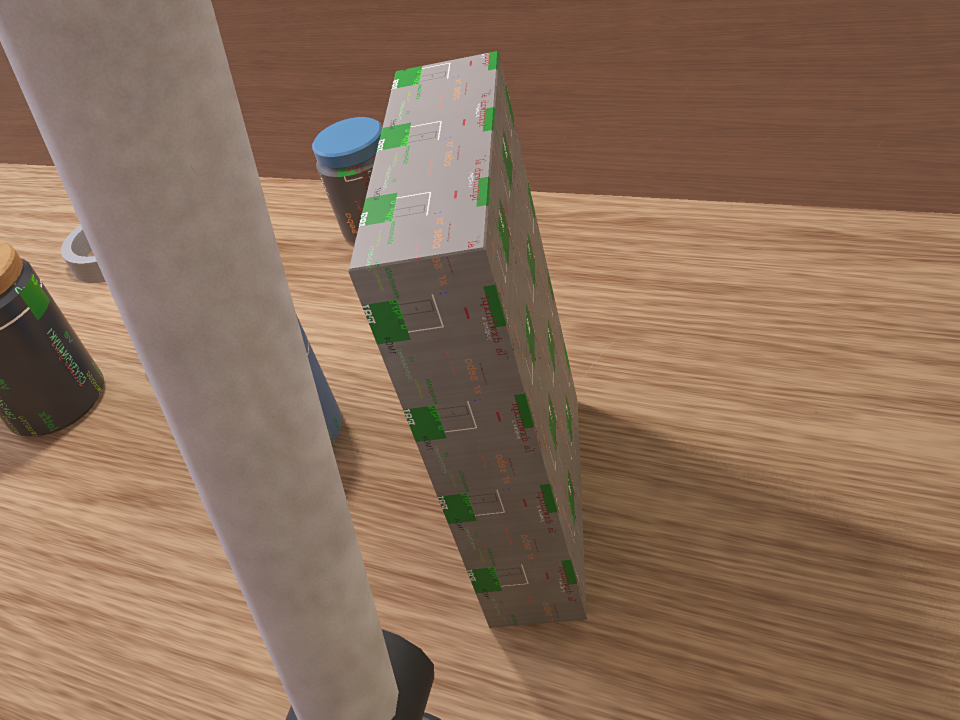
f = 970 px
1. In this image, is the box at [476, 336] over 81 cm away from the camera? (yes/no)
no
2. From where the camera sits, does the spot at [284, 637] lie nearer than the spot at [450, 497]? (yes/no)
yes
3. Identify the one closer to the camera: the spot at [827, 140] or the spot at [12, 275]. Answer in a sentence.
Between the spot at [827, 140] and the spot at [12, 275], the one closer to the camera is the spot at [12, 275].
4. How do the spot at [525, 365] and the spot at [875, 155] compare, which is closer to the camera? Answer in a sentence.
In the comparison between the spot at [525, 365] and the spot at [875, 155], the closer to the camera is the spot at [525, 365].
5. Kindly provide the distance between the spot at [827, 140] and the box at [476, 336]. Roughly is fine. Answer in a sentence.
In the real scene, the spot at [827, 140] and the box at [476, 336] are separated by 170 cm, point to point.
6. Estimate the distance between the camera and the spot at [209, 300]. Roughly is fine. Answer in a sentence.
Looking through the camera, the spot at [209, 300] is about 23 cm away.
